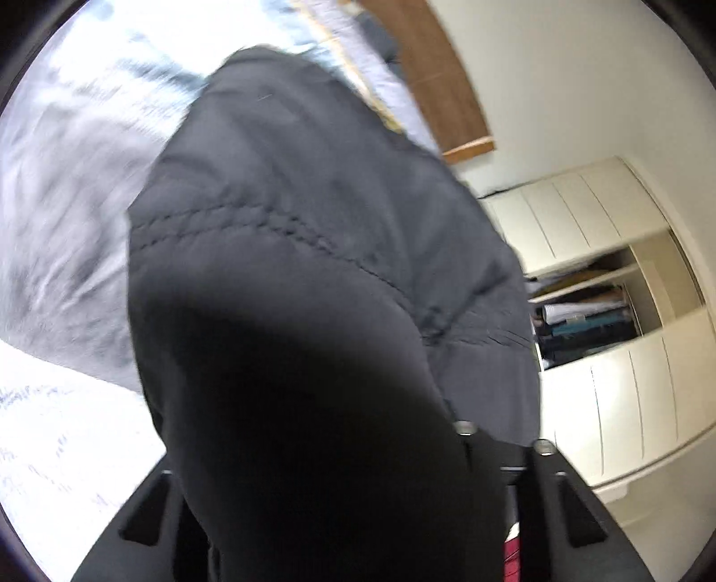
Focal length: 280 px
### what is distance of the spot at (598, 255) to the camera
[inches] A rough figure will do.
54 inches

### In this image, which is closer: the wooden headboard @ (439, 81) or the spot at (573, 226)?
the wooden headboard @ (439, 81)

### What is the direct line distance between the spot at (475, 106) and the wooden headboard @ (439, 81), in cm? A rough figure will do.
29 centimeters

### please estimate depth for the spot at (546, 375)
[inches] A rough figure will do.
53 inches

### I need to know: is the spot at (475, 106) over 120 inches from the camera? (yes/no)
no

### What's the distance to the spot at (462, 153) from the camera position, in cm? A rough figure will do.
156 centimeters

